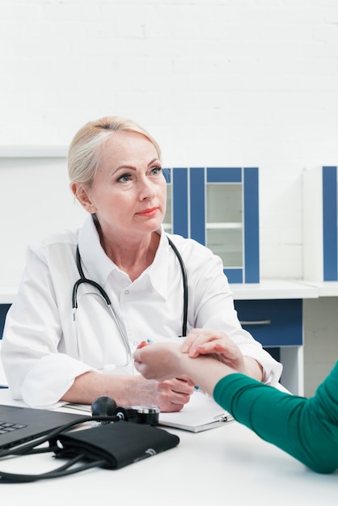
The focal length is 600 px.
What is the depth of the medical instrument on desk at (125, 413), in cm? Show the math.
Opposite edges: (91, 405), (159, 416)
Real span ≈ 11.1 cm
Apparent span = √((159 − 91)² + (416 − 405)²) = 69 px
Distance from the camera = focal length × real span ÷ apparent span = 600 × 11.1 ÷ 69 = 96.5 cm
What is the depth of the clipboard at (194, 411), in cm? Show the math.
Opposite edges: (158, 418), (233, 418)
Real span ≈ 12.9 cm
Apparent span = 233 − 158 = 75 px
Distance from the camera = focal length × real span ÷ apparent span = 600 × 12.9 ÷ 75 = 103.2 cm
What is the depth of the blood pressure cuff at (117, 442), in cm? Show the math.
Opposite edges: (58, 457), (173, 434)
Real span ≈ 15.8 cm
Apparent span = √((173 − 58)² + (457 − 434)²) = 117 px
Distance from the camera = focal length × real span ÷ apparent span = 600 × 15.8 ÷ 117 = 81.0 cm
